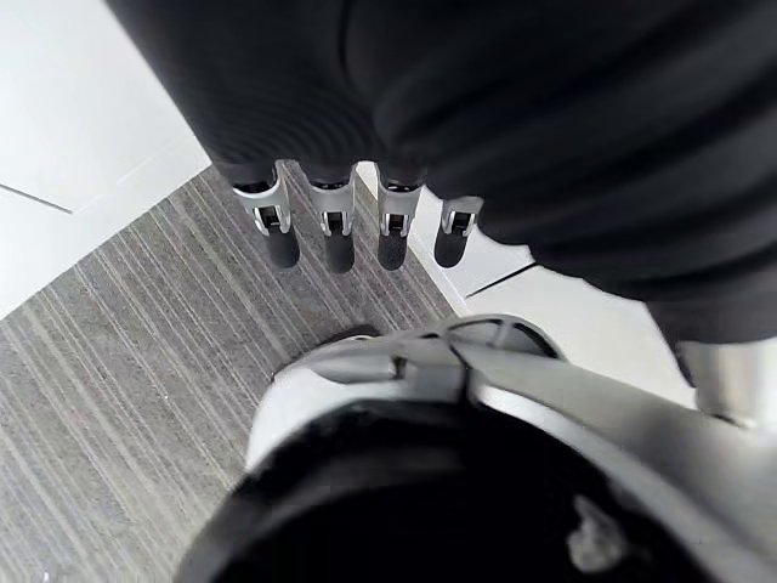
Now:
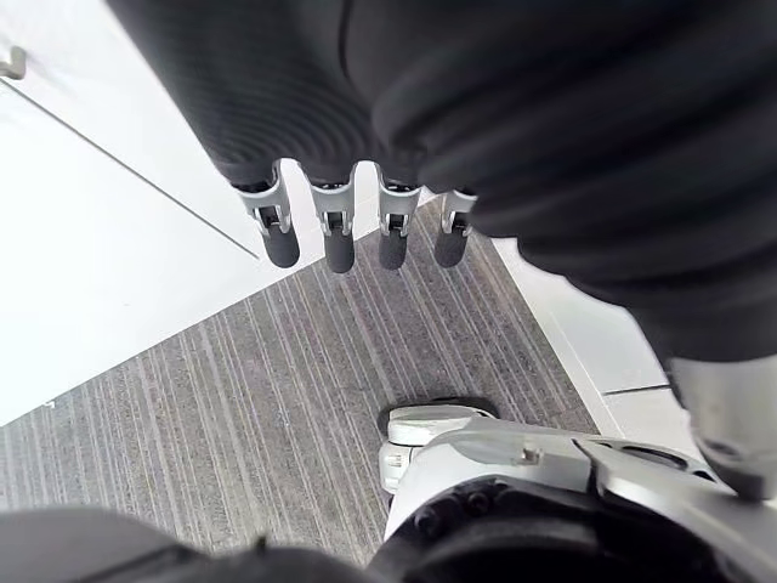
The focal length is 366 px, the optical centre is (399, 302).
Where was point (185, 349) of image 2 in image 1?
[13, 339]
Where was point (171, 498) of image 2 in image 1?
[50, 503]
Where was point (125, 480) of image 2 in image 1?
out of view
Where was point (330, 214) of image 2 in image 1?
on the gripper
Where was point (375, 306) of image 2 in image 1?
[238, 250]
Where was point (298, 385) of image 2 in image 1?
[167, 352]
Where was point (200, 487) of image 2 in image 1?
[81, 484]
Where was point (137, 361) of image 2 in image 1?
out of view
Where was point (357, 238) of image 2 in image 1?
[199, 174]
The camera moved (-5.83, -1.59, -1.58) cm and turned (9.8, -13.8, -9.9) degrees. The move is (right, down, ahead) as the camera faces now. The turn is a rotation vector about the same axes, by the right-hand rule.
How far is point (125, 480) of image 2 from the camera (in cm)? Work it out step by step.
Match in image 1: out of view, so can't triangulate
Estimated depth ~ 68.5 cm
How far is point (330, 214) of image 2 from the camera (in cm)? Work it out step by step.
Match in image 1: it moves with the camera, so can't triangulate
Estimated depth ~ 14.2 cm
